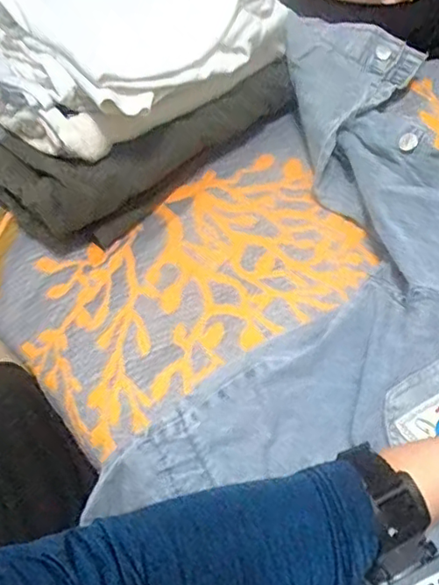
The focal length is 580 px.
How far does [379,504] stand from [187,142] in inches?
13.30

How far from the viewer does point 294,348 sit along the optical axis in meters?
0.426

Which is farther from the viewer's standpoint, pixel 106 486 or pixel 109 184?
pixel 109 184

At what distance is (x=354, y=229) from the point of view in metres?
0.501

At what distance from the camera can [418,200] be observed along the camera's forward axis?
459 millimetres

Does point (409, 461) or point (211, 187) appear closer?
point (409, 461)

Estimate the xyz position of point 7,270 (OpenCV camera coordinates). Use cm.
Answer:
(-18.9, -2.0, 52.5)

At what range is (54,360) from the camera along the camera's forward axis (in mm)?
477

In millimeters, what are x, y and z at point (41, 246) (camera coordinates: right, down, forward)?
(-156, -41, 516)

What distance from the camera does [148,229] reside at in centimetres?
51.2

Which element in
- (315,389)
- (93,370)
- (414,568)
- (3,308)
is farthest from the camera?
(3,308)

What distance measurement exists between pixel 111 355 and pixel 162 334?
0.141 ft

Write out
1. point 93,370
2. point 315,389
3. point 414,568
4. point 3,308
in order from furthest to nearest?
1. point 3,308
2. point 93,370
3. point 315,389
4. point 414,568

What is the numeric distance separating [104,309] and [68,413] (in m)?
0.086

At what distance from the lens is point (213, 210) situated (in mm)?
516

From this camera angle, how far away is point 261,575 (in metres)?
0.300

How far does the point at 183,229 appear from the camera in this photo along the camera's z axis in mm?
505

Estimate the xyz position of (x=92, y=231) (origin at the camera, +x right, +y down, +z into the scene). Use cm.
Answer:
(-10.8, -5.2, 49.8)

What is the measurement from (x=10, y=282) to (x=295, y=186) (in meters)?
0.270

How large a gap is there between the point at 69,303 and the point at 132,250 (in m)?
0.068

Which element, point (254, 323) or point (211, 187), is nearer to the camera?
point (254, 323)

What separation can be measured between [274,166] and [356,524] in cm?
33.5

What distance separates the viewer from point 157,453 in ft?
1.326
